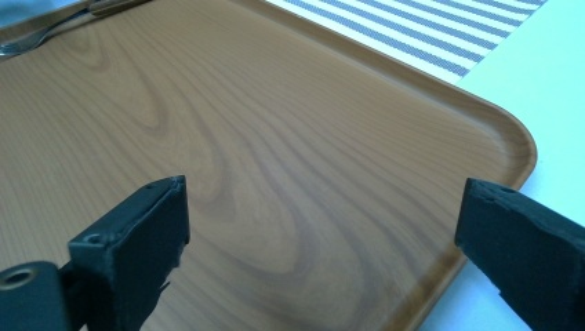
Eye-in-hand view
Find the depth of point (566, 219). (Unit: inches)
Approximately 2.6 inches.
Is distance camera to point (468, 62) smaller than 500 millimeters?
yep
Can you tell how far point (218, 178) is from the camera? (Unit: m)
The camera is 0.162 meters from point (218, 178).
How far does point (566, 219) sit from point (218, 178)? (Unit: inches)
Approximately 5.5 inches.
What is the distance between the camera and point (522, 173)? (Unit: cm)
Depth: 14.4 centimeters.
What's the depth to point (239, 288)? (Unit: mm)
About 126 millimeters.
